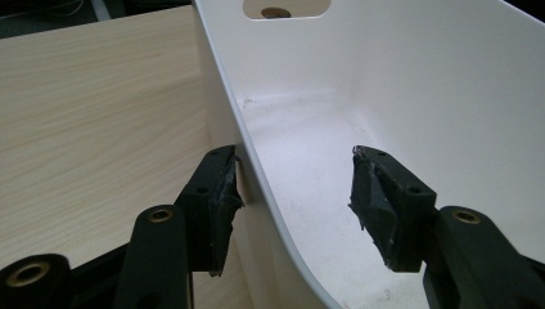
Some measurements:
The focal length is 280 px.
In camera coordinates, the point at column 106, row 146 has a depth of 256 millimeters.
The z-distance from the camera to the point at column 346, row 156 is 267 millimeters.
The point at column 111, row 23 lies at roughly 396 millimeters from the camera.
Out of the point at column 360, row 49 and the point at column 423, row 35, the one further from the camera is the point at column 360, row 49.
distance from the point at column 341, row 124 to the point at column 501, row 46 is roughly 140 millimeters
